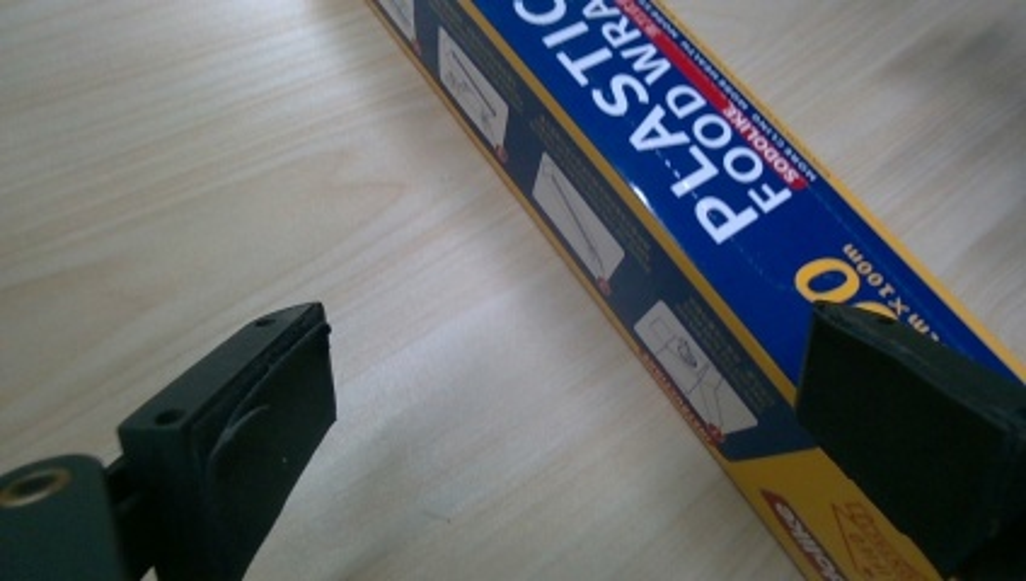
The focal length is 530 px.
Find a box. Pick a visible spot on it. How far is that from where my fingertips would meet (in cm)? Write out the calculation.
Where the fingertips would meet: at (558, 325), depth ~ 11.4 cm
Box: at (700, 223), depth ~ 11.9 cm
Ahead = object depth - fingertip depth = 11.9 - 11.4 = 0.5 cm
Right of the fingertips ~ 3.3 cm
Down from the fingertips ~ -2.3 cm
Total distance = sqrt(ahead**2 + right**2 + down**2) = sqrt(0.5**2 + 3.3**2 + (-2.3)**2) = 4.1 cm
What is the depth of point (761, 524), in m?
0.15
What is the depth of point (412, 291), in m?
0.16
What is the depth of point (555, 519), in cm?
13.9
